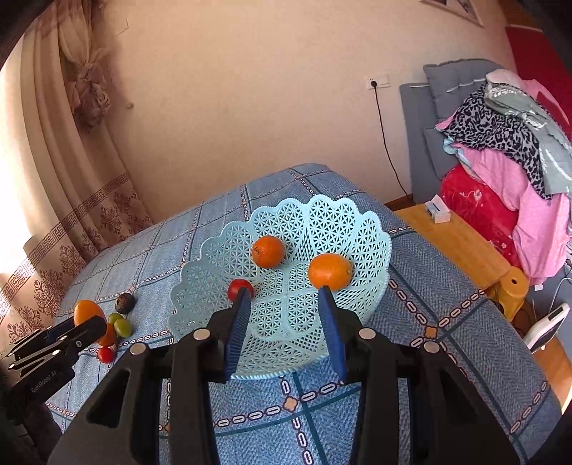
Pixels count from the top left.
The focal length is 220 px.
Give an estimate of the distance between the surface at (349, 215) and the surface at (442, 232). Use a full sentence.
The segment joining the surface at (349, 215) and the surface at (442, 232) has a length of 83.9 cm.
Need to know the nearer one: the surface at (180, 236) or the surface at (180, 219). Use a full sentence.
Looking at the surface at (180, 236) and the surface at (180, 219), what sits nearer the lens is the surface at (180, 236).
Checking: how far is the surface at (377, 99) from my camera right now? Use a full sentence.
Judging by eye, the surface at (377, 99) is 105.3 cm from the camera.
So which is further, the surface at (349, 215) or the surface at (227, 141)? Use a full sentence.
Of the surface at (349, 215) and the surface at (227, 141), the one sitting further away is the surface at (227, 141).
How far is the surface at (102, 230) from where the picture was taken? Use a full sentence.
Seen from the camera, the surface at (102, 230) lies at a depth of 70.0 cm.
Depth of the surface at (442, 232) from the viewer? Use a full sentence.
Measured from the camera, the surface at (442, 232) is 78.5 cm away.
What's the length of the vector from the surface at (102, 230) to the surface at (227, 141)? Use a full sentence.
As the crow flies, the surface at (102, 230) to the surface at (227, 141) is 75.6 cm.
